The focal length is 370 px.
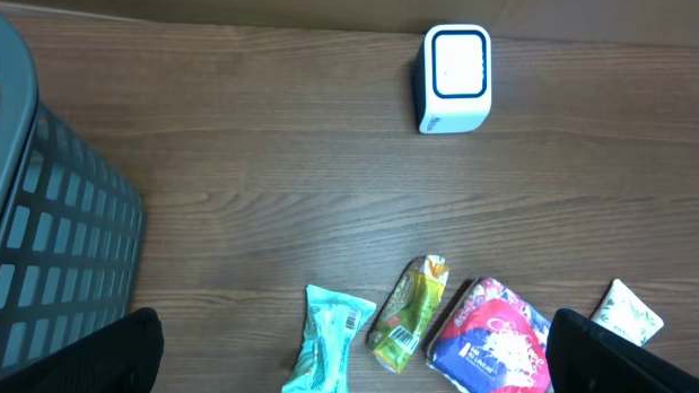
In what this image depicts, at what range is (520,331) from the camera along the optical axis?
0.411 metres

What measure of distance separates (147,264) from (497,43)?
59.6cm

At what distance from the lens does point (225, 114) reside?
19.97 inches

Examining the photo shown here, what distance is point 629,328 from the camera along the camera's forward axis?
1.518 ft

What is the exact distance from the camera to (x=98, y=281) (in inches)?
13.34

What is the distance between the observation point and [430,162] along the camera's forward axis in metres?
0.518

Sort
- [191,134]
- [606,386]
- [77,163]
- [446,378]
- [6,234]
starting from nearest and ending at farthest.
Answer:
1. [606,386]
2. [6,234]
3. [77,163]
4. [446,378]
5. [191,134]

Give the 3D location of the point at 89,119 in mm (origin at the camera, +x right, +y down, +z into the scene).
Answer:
(-349, -104, 488)

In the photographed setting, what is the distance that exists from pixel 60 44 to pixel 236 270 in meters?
0.406

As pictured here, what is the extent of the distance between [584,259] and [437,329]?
0.233 meters

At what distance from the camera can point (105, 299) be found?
35.5cm

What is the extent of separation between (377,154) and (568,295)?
0.322 meters

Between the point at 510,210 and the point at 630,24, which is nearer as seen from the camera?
the point at 510,210

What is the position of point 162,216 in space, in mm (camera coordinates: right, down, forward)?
(-240, 25, 466)

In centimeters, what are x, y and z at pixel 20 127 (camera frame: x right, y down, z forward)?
(-17.9, -3.8, 19.8)

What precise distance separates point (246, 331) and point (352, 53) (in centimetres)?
41.3

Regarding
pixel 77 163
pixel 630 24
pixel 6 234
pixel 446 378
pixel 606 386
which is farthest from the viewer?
pixel 630 24

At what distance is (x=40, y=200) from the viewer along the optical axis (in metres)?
0.246

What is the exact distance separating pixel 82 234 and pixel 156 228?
160mm

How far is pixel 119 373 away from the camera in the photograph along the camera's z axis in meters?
0.076

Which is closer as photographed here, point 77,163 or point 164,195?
point 77,163

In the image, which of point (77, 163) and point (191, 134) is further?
point (191, 134)

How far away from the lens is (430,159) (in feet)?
1.704
